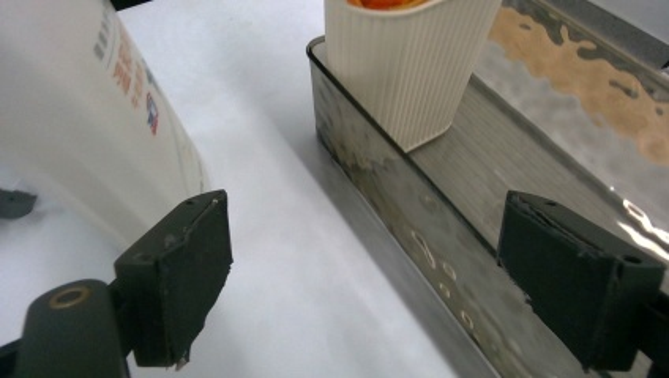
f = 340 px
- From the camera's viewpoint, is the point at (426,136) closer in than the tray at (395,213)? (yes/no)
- No.
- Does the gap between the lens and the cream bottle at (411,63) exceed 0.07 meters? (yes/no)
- Yes.
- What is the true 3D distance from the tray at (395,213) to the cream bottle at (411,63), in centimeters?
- 8.0 centimeters.
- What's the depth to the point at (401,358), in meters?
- 0.181 meters.
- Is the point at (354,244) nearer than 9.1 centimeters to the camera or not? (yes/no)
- No.
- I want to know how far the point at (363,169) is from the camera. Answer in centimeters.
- 20.5 centimeters.
